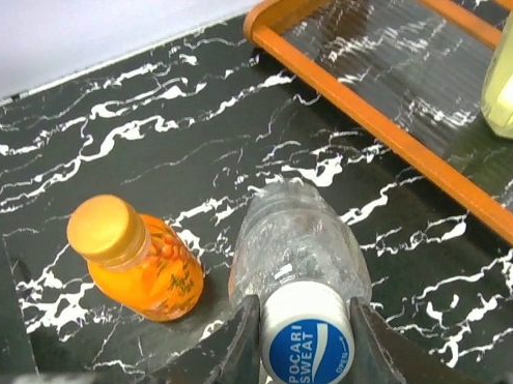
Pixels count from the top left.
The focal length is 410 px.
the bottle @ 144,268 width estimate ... 61 mm
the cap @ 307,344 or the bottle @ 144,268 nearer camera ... the cap
